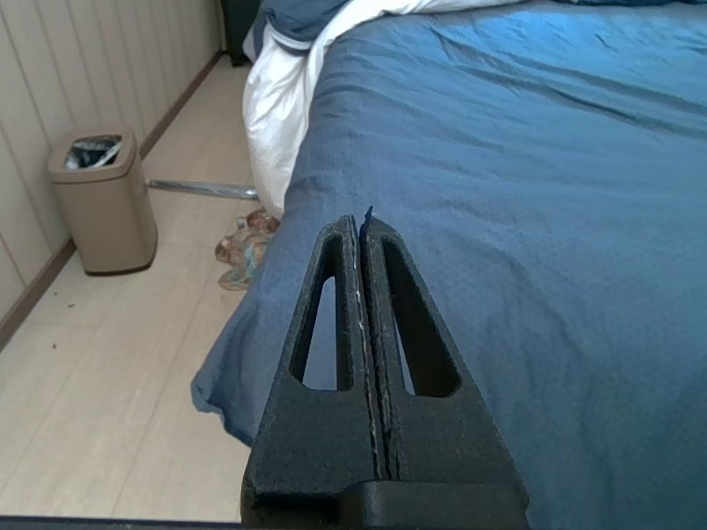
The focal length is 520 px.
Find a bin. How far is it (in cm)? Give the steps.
Position in the image: (101, 190)
Opposite edges: (85, 129), (121, 272)
Span in pixels = sqrt((121 - 85)^2 + (272 - 129)^2) = 147 px
Actual span: about 29.5 cm
Depth = focal length * actual span / span in pixels = 520 * 29.5 / 147 = 104.4 cm
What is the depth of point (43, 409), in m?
0.81
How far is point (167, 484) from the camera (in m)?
0.72
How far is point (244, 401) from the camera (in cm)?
41.4
